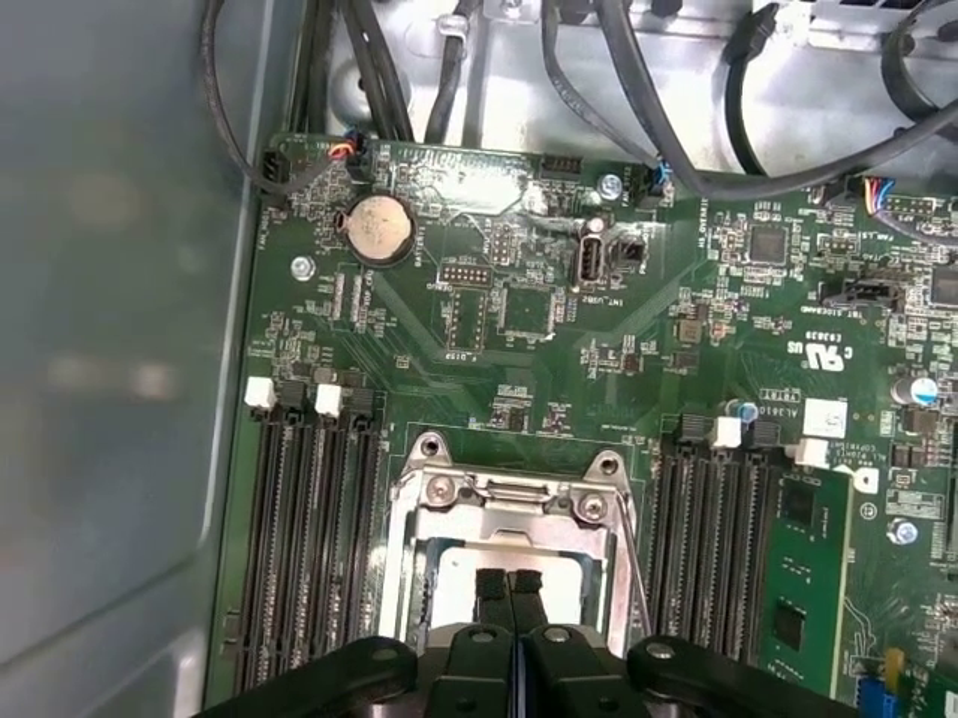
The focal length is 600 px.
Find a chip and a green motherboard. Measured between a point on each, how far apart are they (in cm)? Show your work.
Chip: at (770, 240), depth ~ 18.6 cm
Green motherboard: at (547, 313), depth ~ 18.7 cm
Gap across the image ~ 7.4 cm
Depth gap = 18.7 - 18.6 = 0.1 cm
Distance = sqrt(gap across the image**2 + depth gap**2) = sqrt(7.4**2 + 0.1**2) = 7.4 cm
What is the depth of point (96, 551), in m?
0.13
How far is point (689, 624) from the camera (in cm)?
18.0
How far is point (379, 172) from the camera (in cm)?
19.0
